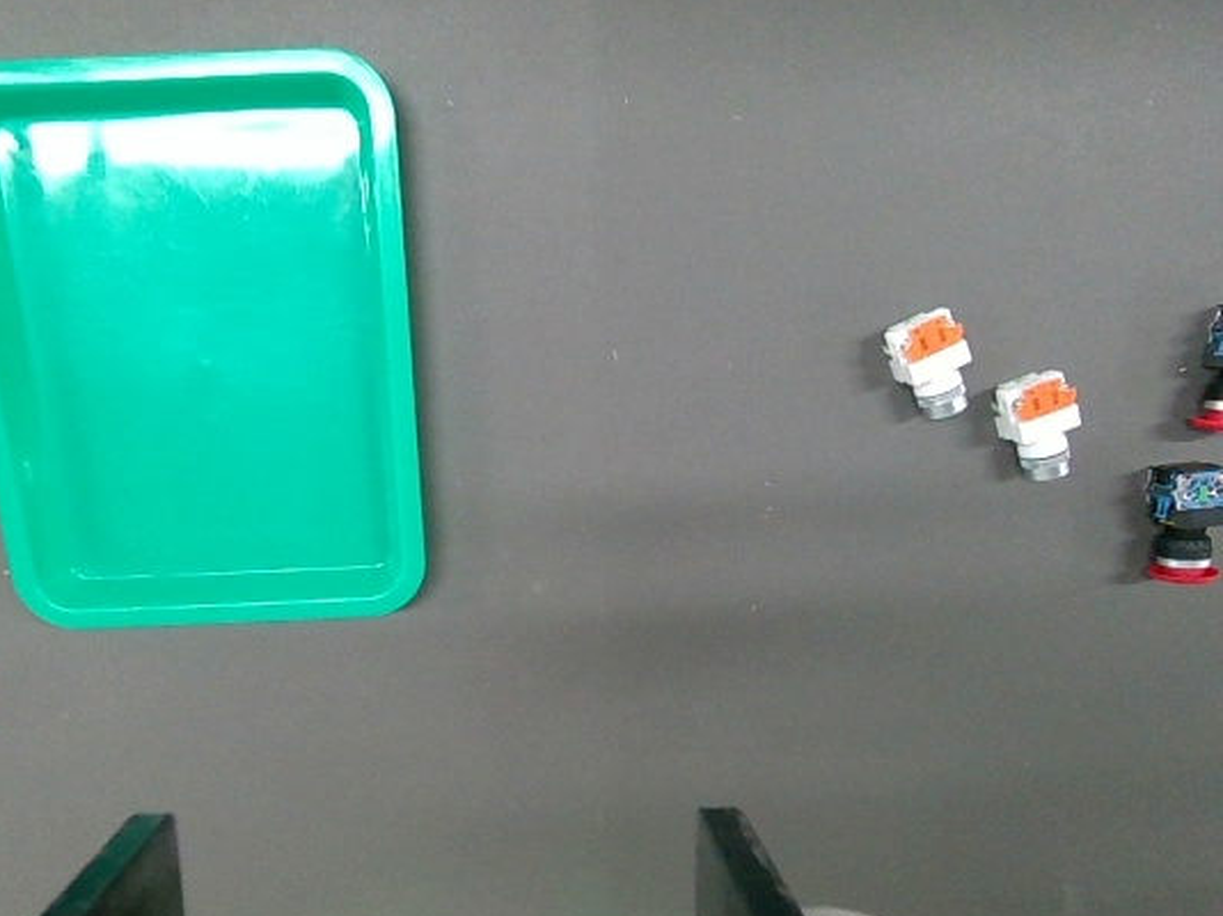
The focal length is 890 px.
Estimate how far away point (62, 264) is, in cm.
53.2
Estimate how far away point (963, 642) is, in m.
0.612
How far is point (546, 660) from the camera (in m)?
0.612
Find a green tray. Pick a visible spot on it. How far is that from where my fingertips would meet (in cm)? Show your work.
Where the fingertips would meet: pixel (441, 869), depth ≈ 16.4 cm
Green tray: pixel (170, 344), depth ≈ 54.6 cm
Forward = object depth - fingertip depth = 54.6 - 16.4 = 38.2 cm
Right of the fingertips ≈ -19.1 cm
Down from the fingertips ≈ -17.9 cm
Straight-line distance = sqrt(forward^2 + right^2 + down^2) = sqrt(38.2^2 + (-19.1)^2 + (-17.9)^2) = 46.3 cm
